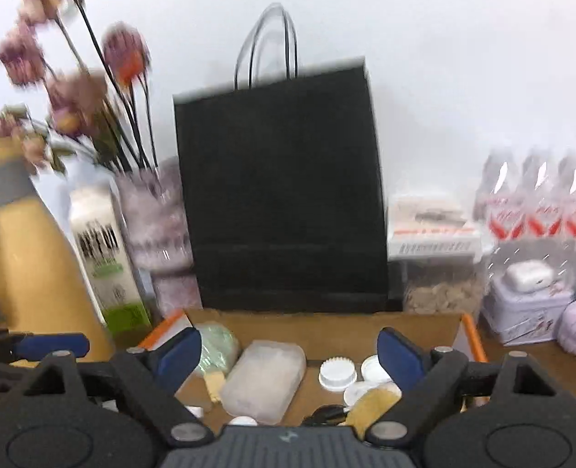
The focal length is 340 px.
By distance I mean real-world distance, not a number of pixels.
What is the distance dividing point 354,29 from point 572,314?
17.64 inches

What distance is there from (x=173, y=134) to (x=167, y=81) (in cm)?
10.1

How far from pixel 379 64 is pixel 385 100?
0.050 metres

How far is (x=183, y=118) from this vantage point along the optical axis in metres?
0.402

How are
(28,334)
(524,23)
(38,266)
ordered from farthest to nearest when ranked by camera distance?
1. (524,23)
2. (38,266)
3. (28,334)

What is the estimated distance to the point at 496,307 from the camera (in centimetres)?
34.8

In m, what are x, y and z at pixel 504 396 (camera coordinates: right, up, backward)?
(0.049, -0.036, -0.060)

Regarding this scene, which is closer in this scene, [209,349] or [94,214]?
[209,349]

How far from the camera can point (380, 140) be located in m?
0.440

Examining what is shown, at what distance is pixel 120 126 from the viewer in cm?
42.3

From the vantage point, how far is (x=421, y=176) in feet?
1.444

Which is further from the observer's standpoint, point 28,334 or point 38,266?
point 38,266

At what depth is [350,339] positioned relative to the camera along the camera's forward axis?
1.138 ft

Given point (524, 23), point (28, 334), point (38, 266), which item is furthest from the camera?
point (524, 23)

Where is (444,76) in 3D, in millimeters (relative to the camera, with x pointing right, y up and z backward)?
(204, 209, -384)

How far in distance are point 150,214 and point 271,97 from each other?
8.78 inches

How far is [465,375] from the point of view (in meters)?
0.078

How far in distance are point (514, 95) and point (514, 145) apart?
6.9 centimetres

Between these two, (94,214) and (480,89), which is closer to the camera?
(480,89)

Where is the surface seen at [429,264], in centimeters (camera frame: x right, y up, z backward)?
(15.3, -3.2, -35.0)

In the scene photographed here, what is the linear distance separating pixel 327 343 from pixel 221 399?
12.6 cm

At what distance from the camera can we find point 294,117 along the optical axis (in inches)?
14.09

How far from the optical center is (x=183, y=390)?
1.148ft
